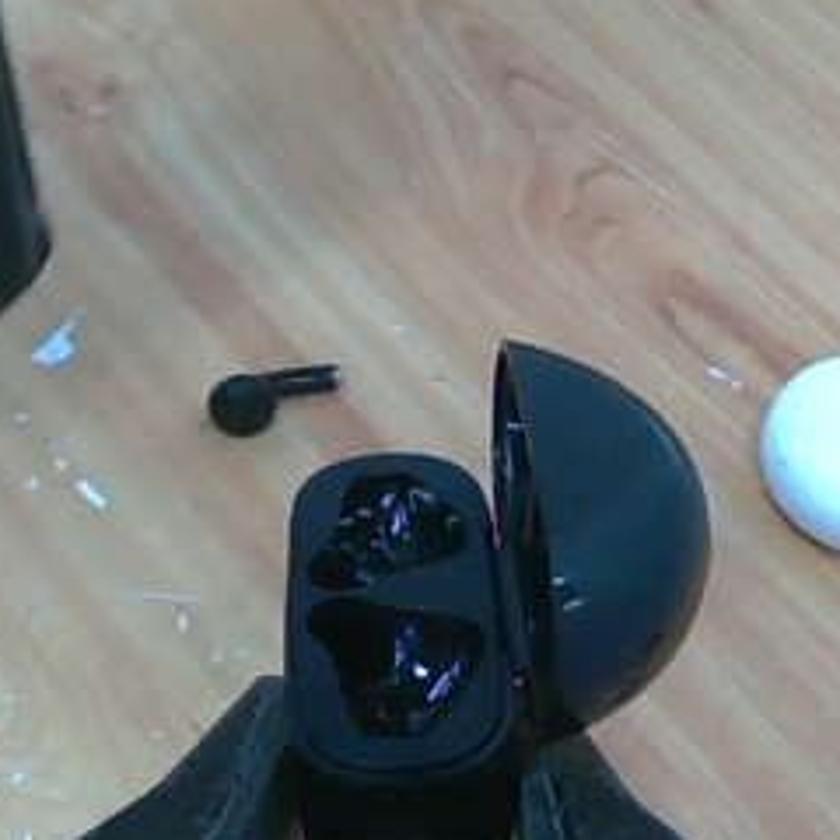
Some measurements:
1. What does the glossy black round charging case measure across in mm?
46
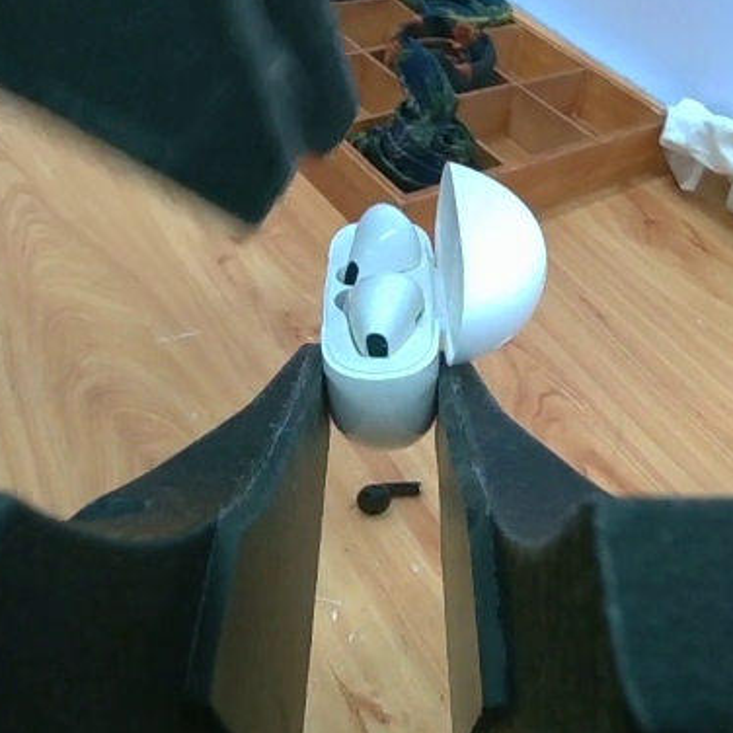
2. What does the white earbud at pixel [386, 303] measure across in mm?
12
